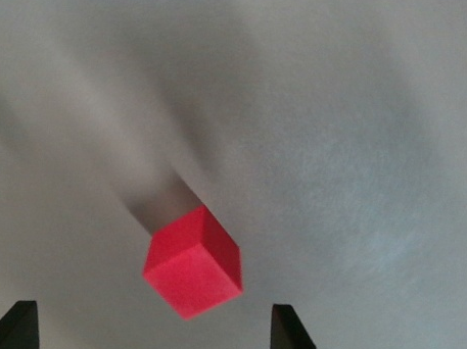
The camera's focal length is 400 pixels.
Prompt: Is the red cube at pixel <191, 268> on the left or right of the gripper as seen in the photo? Reply in plain English.
Response: Aligning the TCP with the red cube at pixel <191, 268> requires a shift to the right.

Prompt: In the end effector frame, what up/down move lines me up with the red cube at pixel <191, 268>? Reply in plain English.
Response: In the gripper frame, the vertical correction needed to align with the red cube at pixel <191, 268> is 23 mm up.

Prompt: How far is the red cube at pixel <191, 268> in front of your fingers, counting only the gripper's forward direction? Reply in plain English.
Response: For the fingertips to be even with the red cube at pixel <191, 268>, the arm must advance 8 mm.

